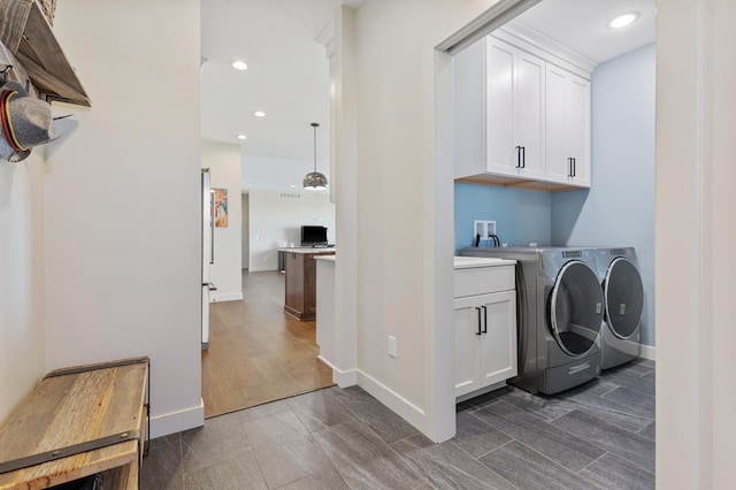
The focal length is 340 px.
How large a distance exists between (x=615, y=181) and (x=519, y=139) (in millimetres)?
1143

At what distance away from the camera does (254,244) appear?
10.6 metres

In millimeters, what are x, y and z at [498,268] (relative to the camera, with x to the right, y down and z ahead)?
(836, 151, 2164)

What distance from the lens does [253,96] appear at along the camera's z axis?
12.5 feet

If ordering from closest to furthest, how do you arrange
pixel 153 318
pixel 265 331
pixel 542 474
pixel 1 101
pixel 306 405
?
pixel 1 101 < pixel 542 474 < pixel 153 318 < pixel 306 405 < pixel 265 331

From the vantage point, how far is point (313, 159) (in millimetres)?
7043

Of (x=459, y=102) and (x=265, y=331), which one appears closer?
(x=459, y=102)

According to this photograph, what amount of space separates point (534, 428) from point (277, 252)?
9934 millimetres

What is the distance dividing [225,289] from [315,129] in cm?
298

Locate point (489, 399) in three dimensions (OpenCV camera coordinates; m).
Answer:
(0.78, 0.99, 2.16)

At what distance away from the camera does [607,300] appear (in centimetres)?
246

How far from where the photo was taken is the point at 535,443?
1691mm

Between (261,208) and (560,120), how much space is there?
9.32 m

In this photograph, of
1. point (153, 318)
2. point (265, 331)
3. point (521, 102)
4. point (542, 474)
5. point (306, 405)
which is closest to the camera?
point (542, 474)

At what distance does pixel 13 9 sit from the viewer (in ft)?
2.96

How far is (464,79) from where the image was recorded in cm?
240

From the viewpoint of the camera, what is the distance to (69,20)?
1.57 metres

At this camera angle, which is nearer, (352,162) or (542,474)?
(542,474)

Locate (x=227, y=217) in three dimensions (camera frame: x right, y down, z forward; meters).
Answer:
(-2.32, -0.44, 5.56)

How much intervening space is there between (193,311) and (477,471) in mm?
1599

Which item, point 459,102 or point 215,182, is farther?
point 215,182

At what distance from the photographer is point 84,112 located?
63.0 inches

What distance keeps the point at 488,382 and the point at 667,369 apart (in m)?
1.33
